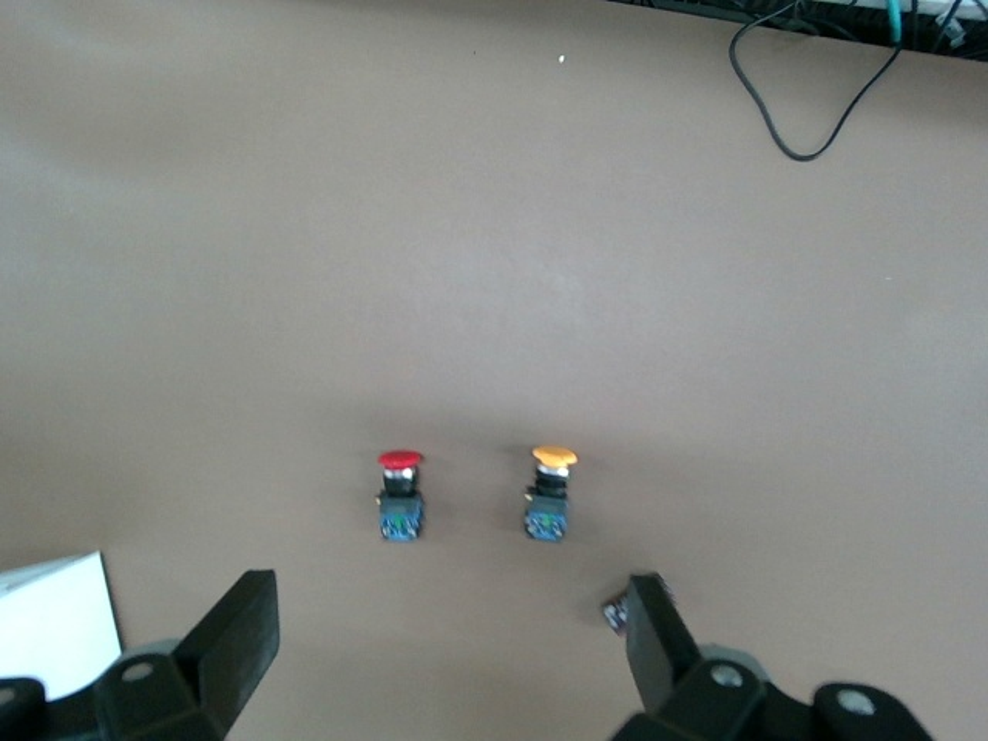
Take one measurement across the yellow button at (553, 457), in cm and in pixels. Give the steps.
Real size ~ 3.5 cm
Edge pixels: (536, 457), (576, 457)
Size in the image = 576 - 536 = 40 px
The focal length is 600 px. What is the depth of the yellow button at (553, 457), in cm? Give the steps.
Distance from the camera = focal length * real size / size in the image = 600 * 3.5 / 40 = 52.5 cm
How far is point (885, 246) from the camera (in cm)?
52.3
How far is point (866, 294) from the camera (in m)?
0.526
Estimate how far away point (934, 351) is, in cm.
52.4
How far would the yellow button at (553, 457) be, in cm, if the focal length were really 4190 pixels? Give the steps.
Distance from the camera = focal length * real size / size in the image = 4190 * 3.5 / 40 = 366.6 cm
